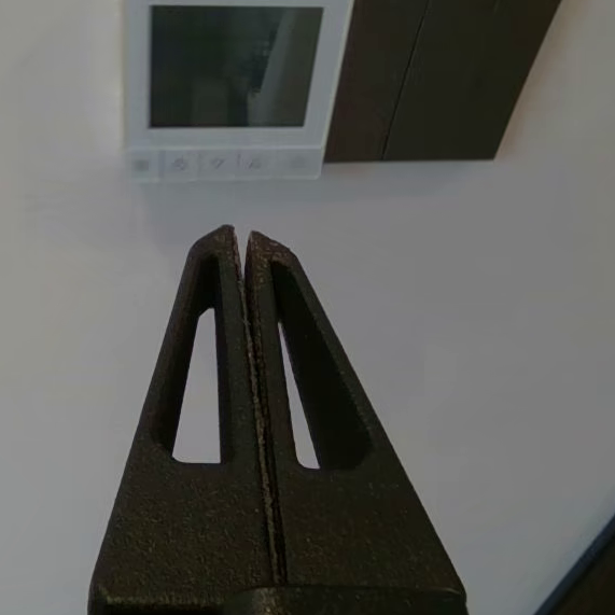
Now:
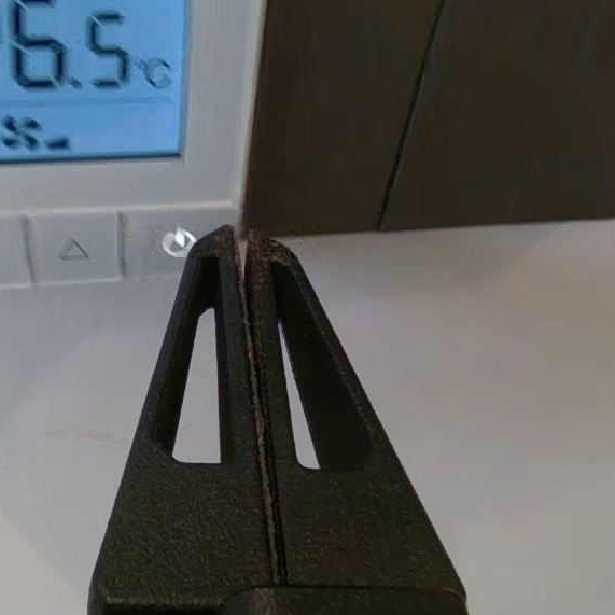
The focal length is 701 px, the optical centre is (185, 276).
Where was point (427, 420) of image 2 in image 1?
[407, 266]
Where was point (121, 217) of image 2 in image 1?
[276, 150]
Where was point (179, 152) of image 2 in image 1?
[302, 124]
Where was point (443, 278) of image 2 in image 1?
[412, 187]
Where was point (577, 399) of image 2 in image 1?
[488, 259]
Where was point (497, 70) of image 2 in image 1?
[429, 94]
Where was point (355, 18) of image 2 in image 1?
[372, 75]
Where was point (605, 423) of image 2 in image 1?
[507, 277]
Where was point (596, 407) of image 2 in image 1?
[500, 266]
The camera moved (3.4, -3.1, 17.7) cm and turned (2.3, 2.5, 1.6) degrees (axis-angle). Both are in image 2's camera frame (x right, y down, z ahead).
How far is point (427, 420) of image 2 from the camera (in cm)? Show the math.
Same point in image 1: (407, 266)
Lens distortion: small
Corrected for the turn = (407, 266) rotated by (-2.3, -2.5, -1.6) degrees = (374, 288)
Parallax in y = 288 - 420 = -132 px
Pixels from centre = 288 - 276 = 12 px
Depth = (focal length * move down - pixels from centre * move ahead) / parallax = (701 * (-3.1) - 12 * 17.7) / (-132) = (-2173.1 - 212.4) / (-132) = -2385.5 / (-132) = 18.1 cm
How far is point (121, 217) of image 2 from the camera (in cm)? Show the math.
Same point in image 1: (276, 150)
Lens distortion: small
Corrected for the turn = (276, 150) rotated by (-2.3, -2.5, -1.6) degrees = (241, 177)
Parallax in x = 241 - 121 = 120 px
Pixels from centre = 241 - 185 = 56 px
Depth = (focal length * move right - pixels from centre * move ahead) / parallax = (701 * 3.4 - 56 * 17.7) / 120 = (2383.4 - 991.2) / 120 = 1392.2 / 120 = 11.6 cm
